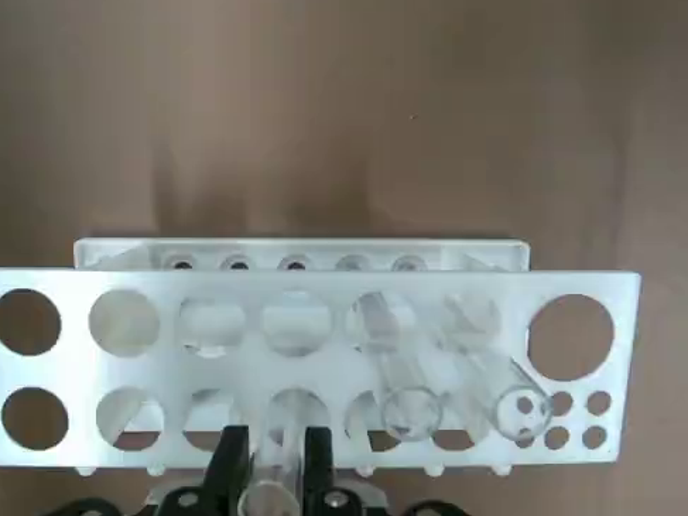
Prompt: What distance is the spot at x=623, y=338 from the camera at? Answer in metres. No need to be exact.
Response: 0.19 metres

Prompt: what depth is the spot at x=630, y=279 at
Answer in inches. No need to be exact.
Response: 7 inches

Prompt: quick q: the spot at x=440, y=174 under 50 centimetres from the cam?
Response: Yes

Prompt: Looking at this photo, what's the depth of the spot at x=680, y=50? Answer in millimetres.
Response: 272 millimetres

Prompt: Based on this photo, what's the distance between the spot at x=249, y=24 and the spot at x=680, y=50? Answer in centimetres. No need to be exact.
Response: 20 centimetres

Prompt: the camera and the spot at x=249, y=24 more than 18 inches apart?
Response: No

